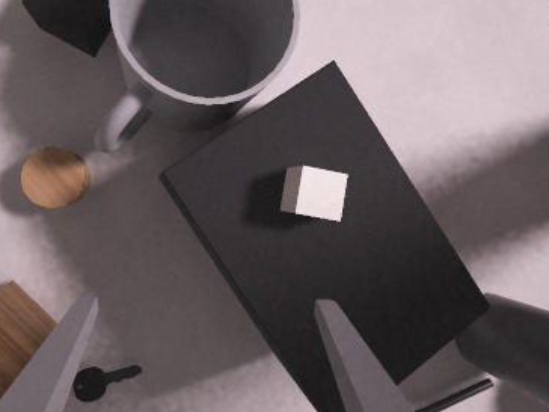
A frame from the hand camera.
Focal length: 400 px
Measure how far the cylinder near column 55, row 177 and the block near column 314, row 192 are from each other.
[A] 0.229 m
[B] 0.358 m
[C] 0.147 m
[C]
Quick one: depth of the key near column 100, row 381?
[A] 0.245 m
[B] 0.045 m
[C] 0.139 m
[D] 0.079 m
[A]
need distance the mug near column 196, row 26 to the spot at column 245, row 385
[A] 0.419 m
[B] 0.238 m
[B]
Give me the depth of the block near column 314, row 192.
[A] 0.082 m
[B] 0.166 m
[B]
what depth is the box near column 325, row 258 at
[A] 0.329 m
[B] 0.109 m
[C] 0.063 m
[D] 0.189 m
[D]
